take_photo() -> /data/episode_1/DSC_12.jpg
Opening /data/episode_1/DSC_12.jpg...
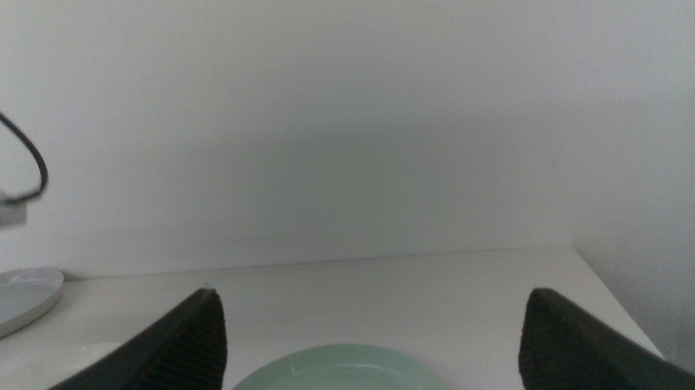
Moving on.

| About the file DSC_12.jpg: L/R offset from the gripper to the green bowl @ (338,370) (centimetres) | 1.4 left |
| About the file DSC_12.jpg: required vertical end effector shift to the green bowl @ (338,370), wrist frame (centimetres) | 22.5 down |
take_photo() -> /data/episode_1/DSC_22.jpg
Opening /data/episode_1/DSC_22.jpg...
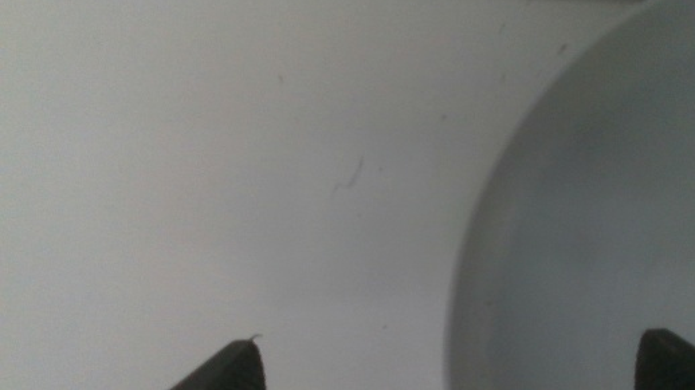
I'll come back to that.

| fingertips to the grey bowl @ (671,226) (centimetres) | 5.9 right, 1.2 up and 4.9 forward |
